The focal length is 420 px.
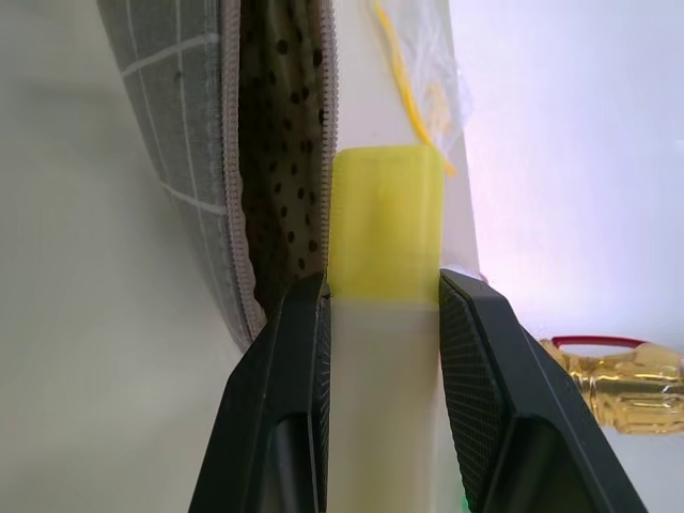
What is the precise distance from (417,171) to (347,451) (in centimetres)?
6.5

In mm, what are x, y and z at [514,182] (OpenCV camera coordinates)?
(287, -119, 677)

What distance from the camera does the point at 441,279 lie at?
9.3cm

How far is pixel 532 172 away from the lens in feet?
2.175

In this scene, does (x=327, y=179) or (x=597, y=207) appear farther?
(x=597, y=207)

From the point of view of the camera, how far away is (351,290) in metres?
0.093

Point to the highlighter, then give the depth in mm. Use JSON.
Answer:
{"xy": [386, 223], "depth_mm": 92}

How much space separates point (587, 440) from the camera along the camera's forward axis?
5.7cm

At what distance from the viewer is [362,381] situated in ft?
0.309

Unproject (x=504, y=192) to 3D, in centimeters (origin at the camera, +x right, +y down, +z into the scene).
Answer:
(27.5, -10.4, 68.6)

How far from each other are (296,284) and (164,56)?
6.0 cm

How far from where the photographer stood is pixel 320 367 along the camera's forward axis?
6.8 centimetres

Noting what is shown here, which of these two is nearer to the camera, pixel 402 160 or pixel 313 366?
pixel 313 366

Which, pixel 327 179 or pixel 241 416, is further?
pixel 327 179

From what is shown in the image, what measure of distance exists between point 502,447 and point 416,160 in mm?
59

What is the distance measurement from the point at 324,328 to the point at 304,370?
0.066 feet

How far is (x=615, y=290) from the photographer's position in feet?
2.123

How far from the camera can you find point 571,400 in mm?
60
